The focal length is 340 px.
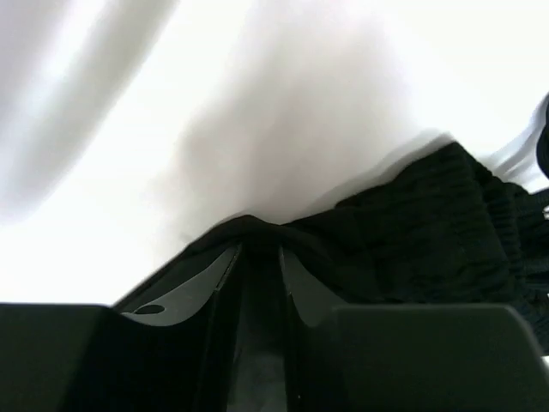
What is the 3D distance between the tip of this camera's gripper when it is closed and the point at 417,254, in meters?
0.070

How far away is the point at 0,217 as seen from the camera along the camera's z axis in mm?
122

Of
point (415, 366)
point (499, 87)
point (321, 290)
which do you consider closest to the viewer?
point (415, 366)

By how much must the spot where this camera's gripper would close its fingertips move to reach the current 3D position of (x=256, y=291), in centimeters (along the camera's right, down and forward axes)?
(-0.2, 1.9, 0.1)

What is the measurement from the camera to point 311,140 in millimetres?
127

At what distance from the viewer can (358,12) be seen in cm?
10.5

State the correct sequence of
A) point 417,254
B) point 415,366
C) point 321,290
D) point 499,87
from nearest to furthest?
point 415,366 → point 321,290 → point 499,87 → point 417,254

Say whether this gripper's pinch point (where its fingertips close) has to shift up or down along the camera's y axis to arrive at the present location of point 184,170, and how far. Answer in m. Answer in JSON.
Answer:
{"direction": "up", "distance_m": 0.032}

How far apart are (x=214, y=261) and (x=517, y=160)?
139mm

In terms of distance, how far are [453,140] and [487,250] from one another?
0.052 meters

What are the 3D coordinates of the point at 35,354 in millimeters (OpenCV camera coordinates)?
(-22, 13, 31)

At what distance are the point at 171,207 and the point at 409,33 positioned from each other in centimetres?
10.6

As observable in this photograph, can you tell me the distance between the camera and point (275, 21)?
0.337ft

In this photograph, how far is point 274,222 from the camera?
14.6cm

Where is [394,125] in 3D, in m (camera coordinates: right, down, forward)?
(0.046, -0.033, 0.129)

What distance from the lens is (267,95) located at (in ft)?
0.377

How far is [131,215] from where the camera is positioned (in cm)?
13.2

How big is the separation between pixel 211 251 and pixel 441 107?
0.353 ft

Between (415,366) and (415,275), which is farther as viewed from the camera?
(415,275)

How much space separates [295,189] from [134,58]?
2.88 inches

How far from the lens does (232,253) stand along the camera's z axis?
130mm

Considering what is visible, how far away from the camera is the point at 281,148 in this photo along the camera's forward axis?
12.7 cm

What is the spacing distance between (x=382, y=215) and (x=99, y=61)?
0.119 meters

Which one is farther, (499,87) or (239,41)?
(499,87)

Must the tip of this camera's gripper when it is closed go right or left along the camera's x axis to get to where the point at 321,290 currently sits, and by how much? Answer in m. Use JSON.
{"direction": "right", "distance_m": 0.019}

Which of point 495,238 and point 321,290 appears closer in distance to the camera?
point 321,290

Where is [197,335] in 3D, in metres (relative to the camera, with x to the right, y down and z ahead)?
(-0.017, 0.027, 0.072)
